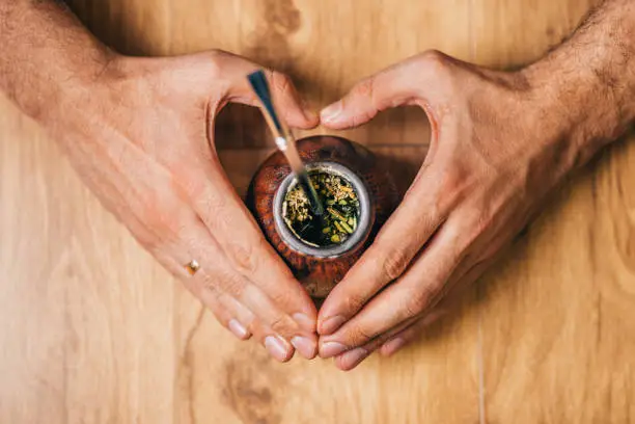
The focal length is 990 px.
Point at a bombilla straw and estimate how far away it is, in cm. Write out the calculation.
Pixel: (284, 139)
Edge pixels: (252, 73), (321, 215)
Span in pixels = √((321 − 252)² + (215 − 73)²) = 158 px
Real span ≈ 7.5 cm
Distance = focal length × real span ÷ span in pixels = 990 × 7.5 ÷ 158 = 47.0 cm
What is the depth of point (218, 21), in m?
0.607
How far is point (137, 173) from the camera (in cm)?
54.4
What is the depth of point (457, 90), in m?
0.525
